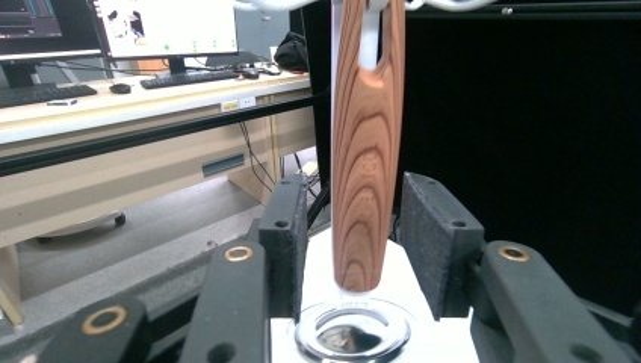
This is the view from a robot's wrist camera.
Operator: Which one is more distant from the lens: the handle near column 366, row 152 or the spot at pixel column 191, row 209?
Robot: the spot at pixel column 191, row 209
Operator: Which one is more distant from the lens: the spot at pixel column 460, row 37 or the spot at pixel column 218, row 138?
Robot: the spot at pixel column 218, row 138
Operator: Which one is more distant from the lens: the spot at pixel column 526, row 201 or the spot at pixel column 360, row 68?
Robot: the spot at pixel column 526, row 201
Operator: Which one is more distant from the lens: the spot at pixel column 383, row 80 or the spot at pixel column 120, row 67?
Robot: the spot at pixel column 120, row 67
Operator: What's the spatial distance between the handle near column 366, row 152 and the spot at pixel column 526, row 201 (millimeters)?
Robot: 1204 millimetres
